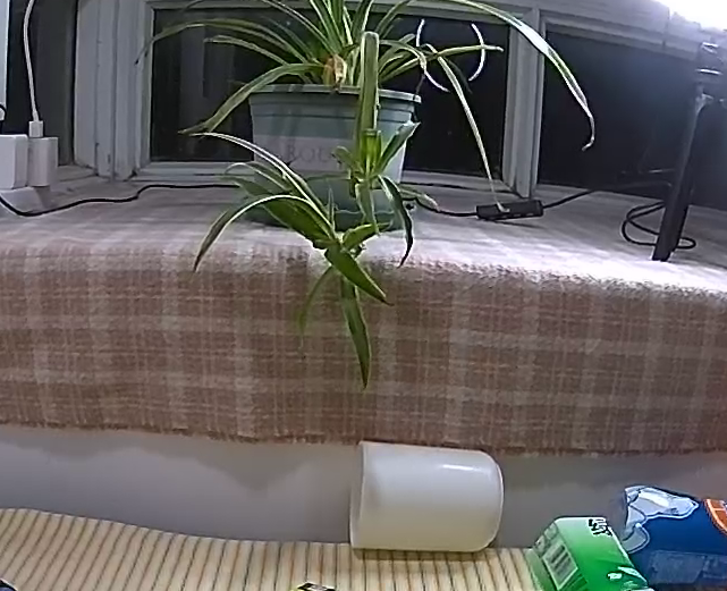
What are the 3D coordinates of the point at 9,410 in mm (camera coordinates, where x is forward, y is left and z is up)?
(463, 259, -79)

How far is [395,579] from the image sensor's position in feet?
1.388

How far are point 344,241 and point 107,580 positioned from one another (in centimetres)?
25.5

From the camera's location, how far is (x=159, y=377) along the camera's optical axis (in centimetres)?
46.3

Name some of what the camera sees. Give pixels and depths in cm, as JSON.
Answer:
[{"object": "checked sill cloth", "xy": [417, 346], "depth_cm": 46.8}, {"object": "white cup", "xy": [427, 497], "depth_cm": 43.3}, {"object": "potted plant", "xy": [331, 128], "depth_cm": 54.8}]

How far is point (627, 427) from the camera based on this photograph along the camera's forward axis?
488mm

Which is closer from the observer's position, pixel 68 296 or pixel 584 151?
pixel 68 296

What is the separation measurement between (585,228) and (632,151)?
0.594 meters

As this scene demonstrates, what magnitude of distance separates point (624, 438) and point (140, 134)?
973 millimetres

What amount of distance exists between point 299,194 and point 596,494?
31.4cm

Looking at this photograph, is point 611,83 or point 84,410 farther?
point 611,83

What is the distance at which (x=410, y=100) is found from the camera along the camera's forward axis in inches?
22.70

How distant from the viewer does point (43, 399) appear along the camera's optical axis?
462 mm

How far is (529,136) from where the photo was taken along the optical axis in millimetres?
1181

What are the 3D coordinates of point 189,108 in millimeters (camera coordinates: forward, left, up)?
(1203, 304, 342)

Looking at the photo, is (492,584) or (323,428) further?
(323,428)

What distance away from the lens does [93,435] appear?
47.3 cm

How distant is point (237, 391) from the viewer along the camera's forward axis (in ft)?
1.528
